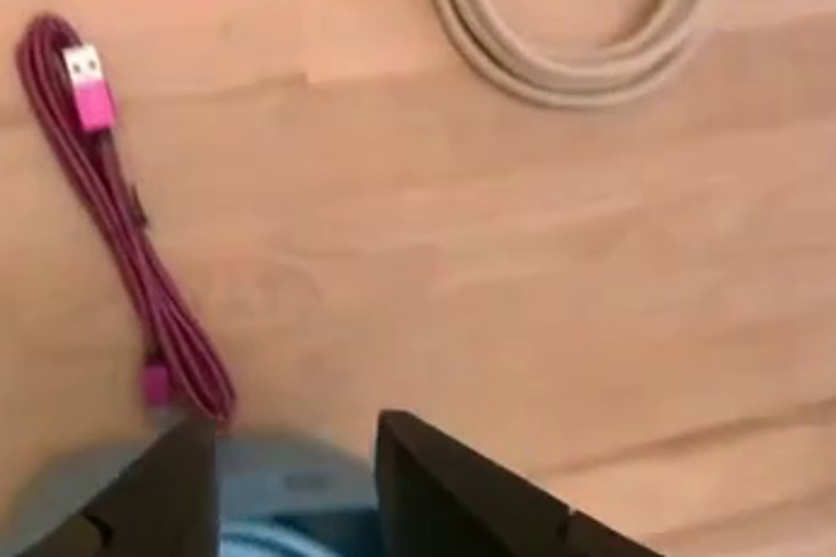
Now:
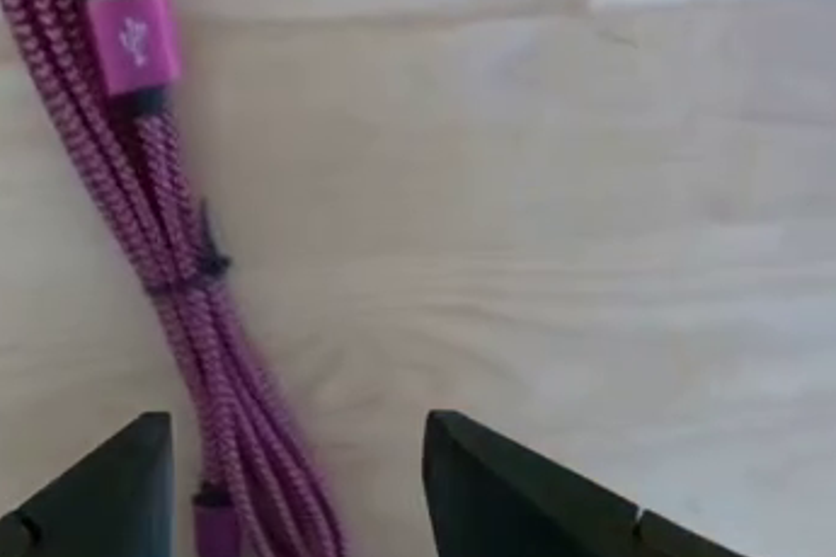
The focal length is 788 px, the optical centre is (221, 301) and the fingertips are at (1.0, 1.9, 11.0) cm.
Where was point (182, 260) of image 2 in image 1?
[127, 222]
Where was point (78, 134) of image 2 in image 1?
[69, 158]
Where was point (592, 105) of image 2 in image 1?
[321, 130]
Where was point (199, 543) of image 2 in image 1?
[145, 393]
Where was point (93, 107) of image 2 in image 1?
[75, 143]
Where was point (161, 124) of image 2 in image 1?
[109, 149]
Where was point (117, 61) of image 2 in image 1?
[88, 117]
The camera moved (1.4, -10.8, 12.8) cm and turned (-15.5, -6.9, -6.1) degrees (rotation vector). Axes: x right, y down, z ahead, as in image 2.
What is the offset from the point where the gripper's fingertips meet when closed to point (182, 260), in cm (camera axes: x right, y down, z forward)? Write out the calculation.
Same point in image 1: (127, 222)
Lens distortion: small
Without the rotation = (127, 222) rotated by (15.5, 6.9, 6.1) degrees = (241, -9)
Shift in y = -9 - 260 = -269 px
Pixels from centre = -9 - 301 = -310 px
Depth = (focal length · move down - pixels from centre · move ahead) / shift = (788 · (-10.8) - (-310) · 12.8) / (-269) = (-8510.4 - (-3968)) / (-269) = -4542.4 / (-269) = 16.9 cm
Right of the camera = (x - centre x) · depth / focal length = (182 - 221) · 16.9 / 788 = -0.8 cm
Down from the camera = (y - centre y) · depth / focal length = (260 - 301) · 16.9 / 788 = -0.9 cm
From the fingertips = (right, down, depth) - fingertips = (-0.8, -0.9, 16.9) - (1.0, 1.9, 11.0) = (-1.8, -2.8, 5.9) cm
Would the fingertips close on that exact spot? no
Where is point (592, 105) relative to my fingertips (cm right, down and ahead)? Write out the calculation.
Same point in image 1: (321, 130)
Lens distortion: small
Without the rotation = (321, 130) rotated by (15.5, 6.9, 6.1) degrees = (468, -102)
Shift in y = -102 - 105 = -207 px
Pixels from centre = -102 - 301 = -403 px
Depth = (focal length · move down - pixels from centre · move ahead) / shift = (788 · (-10.8) - (-403) · 12.8) / (-207) = (-8510.4 - (-5158.4)) / (-207) = -3352 / (-207) = 16.2 cm
Right of the camera = (x - centre x) · depth / focal length = (592 - 221) · 16.2 / 788 = 7.6 cm
Down from the camera = (y - centre y) · depth / focal length = (105 - 301) · 16.2 / 788 = -4.0 cm
From the fingertips = (right, down, depth) - fingertips = (7.6, -4.0, 16.2) - (1.0, 1.9, 11.0) = (6.6, -5.9, 5.2) cm
Would the fingertips close on that exact spot? no
